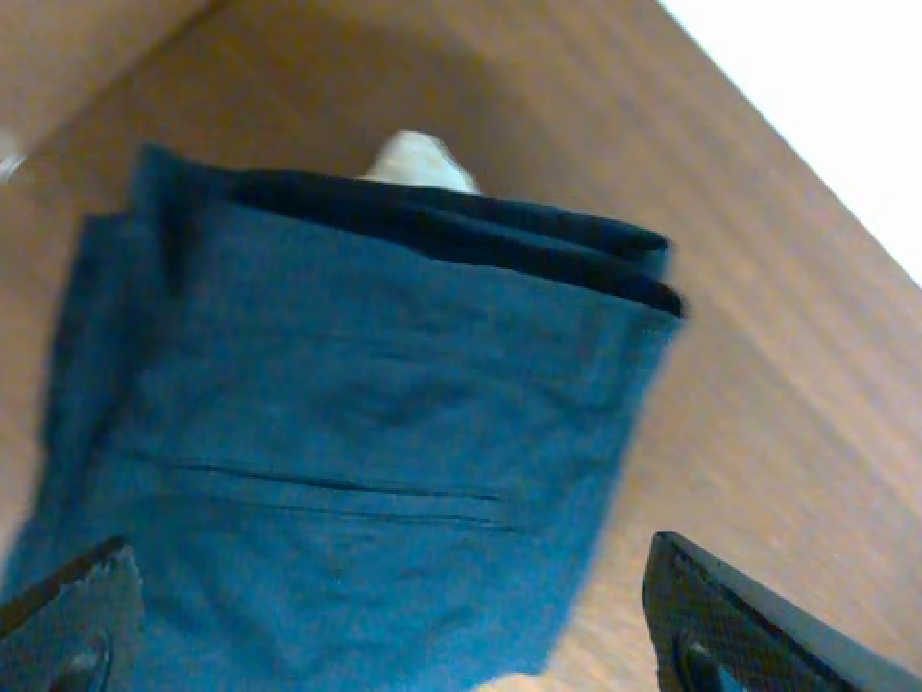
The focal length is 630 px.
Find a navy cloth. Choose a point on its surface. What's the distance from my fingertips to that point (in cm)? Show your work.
Where the fingertips would meet: at (391, 568), depth ~ 9.5 cm
Navy cloth: at (287, 479), depth ~ 27.0 cm
Forward = object depth - fingertip depth = 27.0 - 9.5 = 17.5 cm
Right of the fingertips ~ -4.7 cm
Down from the fingertips ~ 2.3 cm
Straight-line distance = sqrt(forward**2 + right**2 + down**2) = sqrt(17.5**2 + (-4.7)**2 + 2.3**2) = 18.3 cm
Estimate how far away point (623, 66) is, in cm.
45.6
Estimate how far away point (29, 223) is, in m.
0.348
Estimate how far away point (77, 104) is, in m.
0.358
